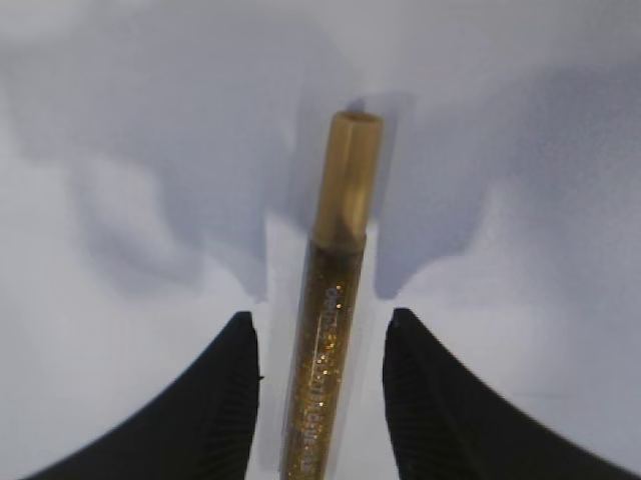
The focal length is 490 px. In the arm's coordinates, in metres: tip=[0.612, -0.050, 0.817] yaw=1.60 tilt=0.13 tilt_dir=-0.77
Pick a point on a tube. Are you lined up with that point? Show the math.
Tube: at (331, 301)
Spot straight below the gripper: (319, 309)
Offset right in the image ~ 0.002 m
Offset up in the image ~ 0.003 m
Image right, in the arm's axes = (cos(yaw), sin(yaw)) = (cos(1.60), sin(1.60)) = (-0.029, 1.000)
Image up, in the arm's axes = (-sin(yaw), cos(yaw)) = (-1.000, -0.029)
Move = offset right * image right + offset up * image up = 0.002 * (-0.029, 1.000) + 0.003 * (-1.000, -0.029) = (-0.003, 0.002) m
New position = tip + move = (0.612, -0.050) + (-0.003, 0.002) = (0.609, -0.048) m
Length of the move = sqrt((-0.003)**2 + 0.002**2) = 0.004 m
Lined up (within 0.02 m)? 0.004 < 0.02, so yes
